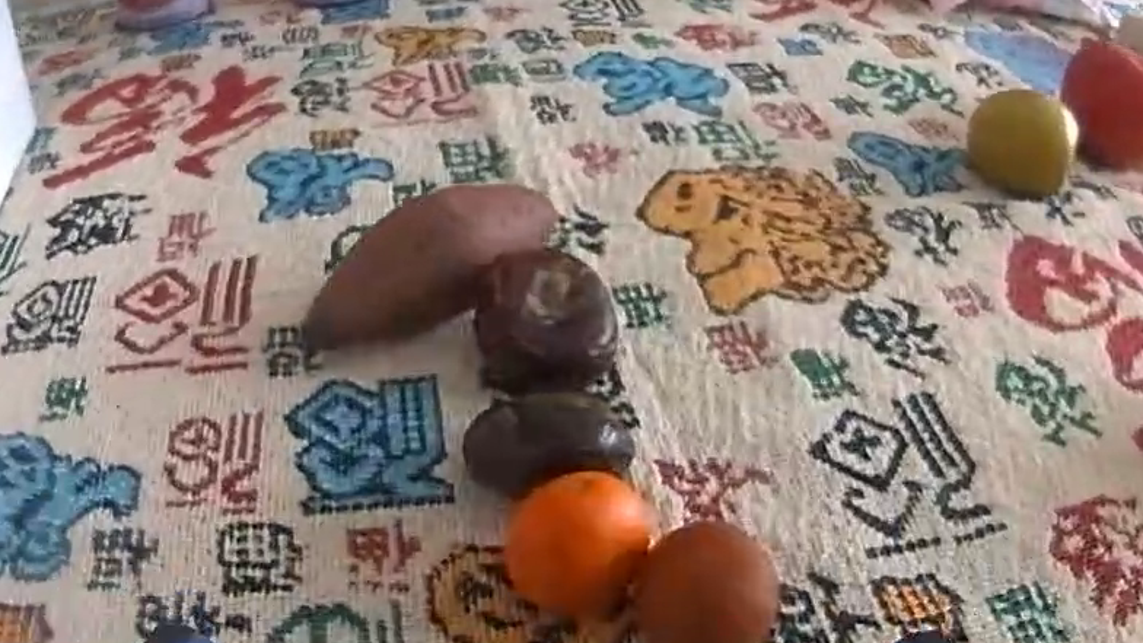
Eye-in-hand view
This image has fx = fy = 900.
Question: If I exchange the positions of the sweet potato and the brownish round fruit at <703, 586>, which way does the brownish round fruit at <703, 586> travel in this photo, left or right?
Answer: left

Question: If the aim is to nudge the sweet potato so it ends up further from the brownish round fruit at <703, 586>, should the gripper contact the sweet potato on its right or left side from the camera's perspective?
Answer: right

